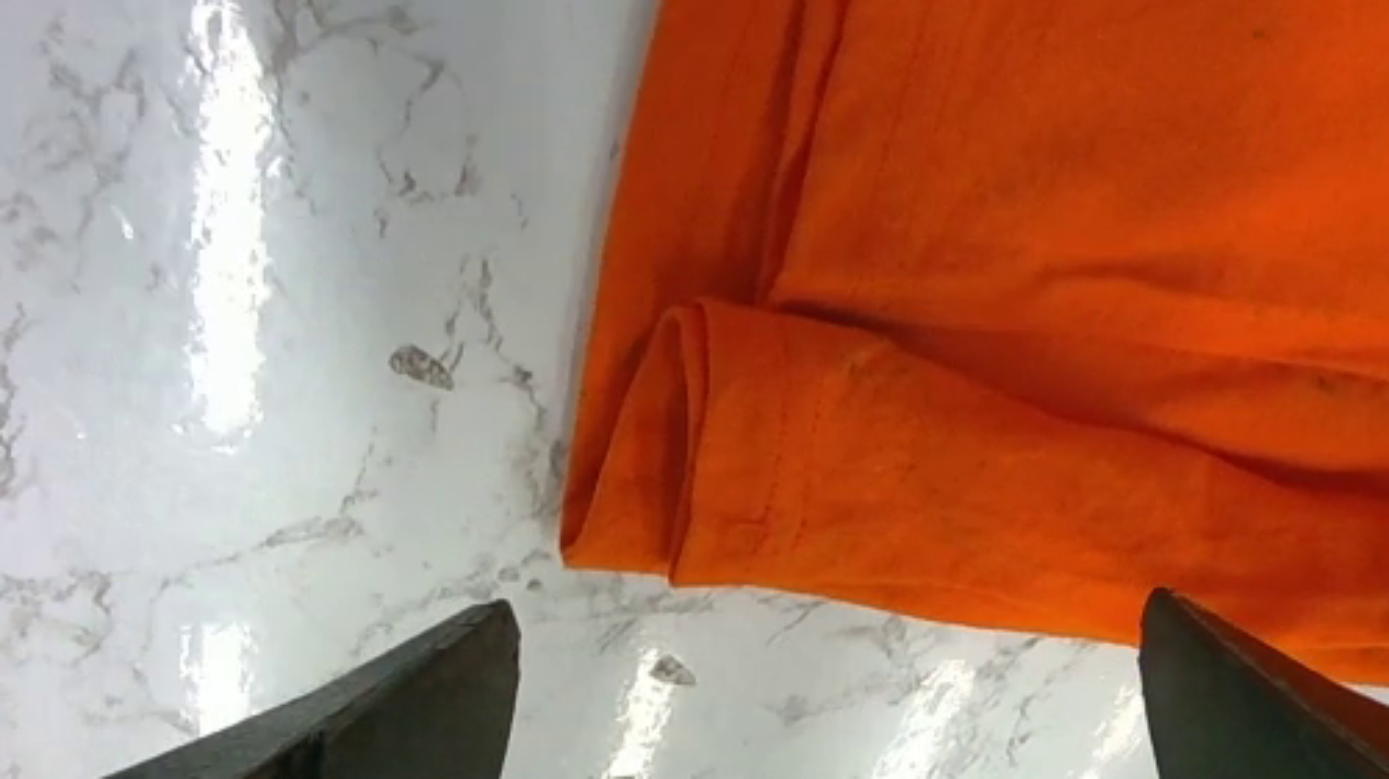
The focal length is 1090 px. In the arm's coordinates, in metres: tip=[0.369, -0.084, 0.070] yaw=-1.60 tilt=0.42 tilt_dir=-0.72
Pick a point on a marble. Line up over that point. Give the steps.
Marble: at (286, 79)
Spot straight below the gripper: (762, 479)
Offset right in the picture ~ -0.061 m
Offset up in the picture ~ 0.064 m
Picture right, in the arm's axes = (cos(yaw), sin(yaw)) = (cos(-1.60), sin(-1.60)) = (-0.029, -1.000)
Picture up, in the arm's axes = (-sin(yaw), cos(yaw)) = (1.000, -0.029)
Move = offset right * picture right + offset up * picture up = -0.061 * (-0.029, -1.000) + 0.064 * (1.000, -0.029) = (0.066, 0.059) m
New position = tip + move = (0.369, -0.084) + (0.066, 0.059) = (0.435, -0.025) m
Distance to move = sqrt(0.066**2 + 0.059**2) = 0.089 m
Already lined up (within 0.02 m)? 0.089 >= 0.02, so no
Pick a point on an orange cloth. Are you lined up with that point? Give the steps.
Orange cloth: at (1138, 203)
Spot straight below the gripper: (762, 479)
Offset right in the picture ~ 0.072 m
Offset up in the picture ~ 0.036 m
Picture right, in the arm's axes = (cos(yaw), sin(yaw)) = (cos(-1.60), sin(-1.60)) = (-0.029, -1.000)
Picture up, in the arm's axes = (-sin(yaw), cos(yaw)) = (1.000, -0.029)
Move = offset right * picture right + offset up * picture up = 0.072 * (-0.029, -1.000) + 0.036 * (1.000, -0.029) = (0.034, -0.073) m
New position = tip + move = (0.369, -0.084) + (0.034, -0.073) = (0.403, -0.157) m
Distance to move = sqrt(0.034**2 + (-0.073)**2) = 0.081 m
Lined up (within 0.02 m)? 0.081 >= 0.02, so no
